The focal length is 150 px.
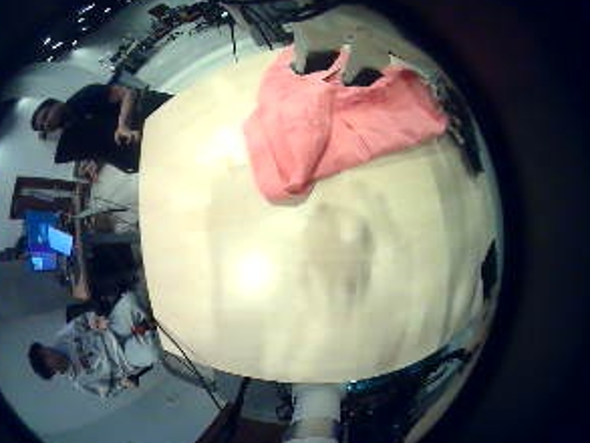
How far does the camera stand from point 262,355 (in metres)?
0.213

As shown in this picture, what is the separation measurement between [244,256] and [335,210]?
0.158 m

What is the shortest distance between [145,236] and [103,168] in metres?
3.546

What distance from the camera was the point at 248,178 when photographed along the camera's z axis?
24.4 cm

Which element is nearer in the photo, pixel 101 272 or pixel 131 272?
pixel 101 272

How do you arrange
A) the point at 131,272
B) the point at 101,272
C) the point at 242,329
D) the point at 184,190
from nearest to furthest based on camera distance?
1. the point at 242,329
2. the point at 184,190
3. the point at 101,272
4. the point at 131,272

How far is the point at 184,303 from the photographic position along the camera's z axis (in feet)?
0.748

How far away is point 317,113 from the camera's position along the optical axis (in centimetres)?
19.3

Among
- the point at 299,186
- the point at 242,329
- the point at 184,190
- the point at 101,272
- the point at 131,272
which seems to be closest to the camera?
the point at 299,186

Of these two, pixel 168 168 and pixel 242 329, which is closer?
pixel 242 329

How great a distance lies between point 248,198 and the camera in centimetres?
24.1

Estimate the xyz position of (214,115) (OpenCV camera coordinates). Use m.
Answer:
(-0.149, -0.241, 0.263)

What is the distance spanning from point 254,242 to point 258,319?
134mm

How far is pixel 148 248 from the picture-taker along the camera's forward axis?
0.245m

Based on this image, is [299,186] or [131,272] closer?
[299,186]

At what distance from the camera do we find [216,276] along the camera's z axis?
231mm

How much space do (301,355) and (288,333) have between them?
0.174 ft

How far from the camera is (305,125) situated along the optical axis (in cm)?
18.1

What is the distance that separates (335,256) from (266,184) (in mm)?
142

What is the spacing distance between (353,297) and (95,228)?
290.8 centimetres

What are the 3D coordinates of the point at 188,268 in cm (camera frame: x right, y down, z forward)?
(-20.5, 9.3, 23.4)

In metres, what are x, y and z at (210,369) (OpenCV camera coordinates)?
(-0.704, 1.540, 0.921)

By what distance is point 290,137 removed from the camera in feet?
0.642
